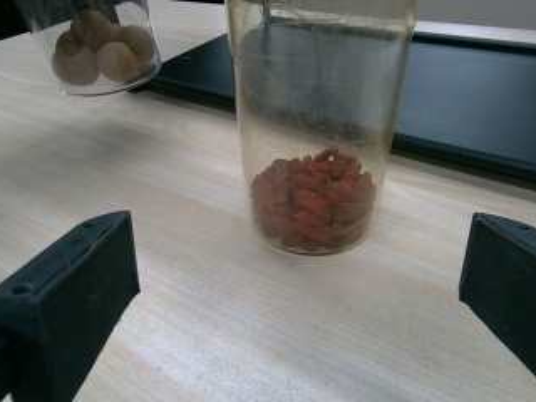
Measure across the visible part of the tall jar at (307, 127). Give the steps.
Physical span ≈ 5.9 cm
Endpoints: (240, 127), (392, 127)
Span in the image = 392 − 240 = 152 px
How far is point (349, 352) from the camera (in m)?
0.129
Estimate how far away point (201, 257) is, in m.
0.168
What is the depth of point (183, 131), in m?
0.260
